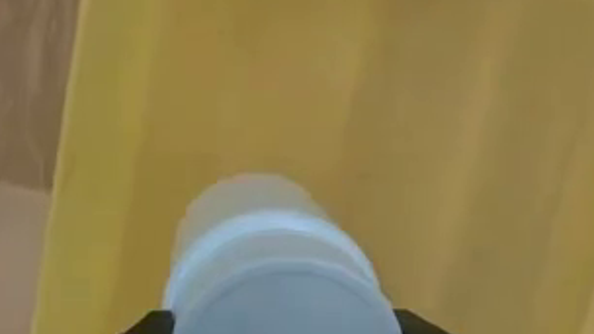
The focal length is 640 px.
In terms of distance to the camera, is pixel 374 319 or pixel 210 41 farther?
pixel 210 41

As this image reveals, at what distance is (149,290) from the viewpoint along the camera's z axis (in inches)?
8.77

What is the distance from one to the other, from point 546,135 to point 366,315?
0.159 m

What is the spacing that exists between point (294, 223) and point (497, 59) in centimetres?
14.3

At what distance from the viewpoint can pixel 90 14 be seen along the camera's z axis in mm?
150

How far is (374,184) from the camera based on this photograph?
8.90 inches

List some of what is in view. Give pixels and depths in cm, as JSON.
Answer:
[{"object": "basket floor", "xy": [510, 104], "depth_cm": 22.8}]

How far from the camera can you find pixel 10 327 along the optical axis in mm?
220

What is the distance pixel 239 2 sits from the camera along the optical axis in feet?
0.717

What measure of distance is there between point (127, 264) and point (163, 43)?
78 millimetres

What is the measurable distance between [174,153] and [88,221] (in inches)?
1.55

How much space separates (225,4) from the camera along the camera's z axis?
0.716ft

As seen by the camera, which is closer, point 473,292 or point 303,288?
point 303,288

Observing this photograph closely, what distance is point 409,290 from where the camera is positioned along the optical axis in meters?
0.230

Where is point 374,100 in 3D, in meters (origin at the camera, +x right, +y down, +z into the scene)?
(0.025, -0.022, 0.224)

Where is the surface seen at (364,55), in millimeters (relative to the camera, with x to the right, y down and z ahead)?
(22, -37, 223)

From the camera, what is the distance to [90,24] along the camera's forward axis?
0.151 m
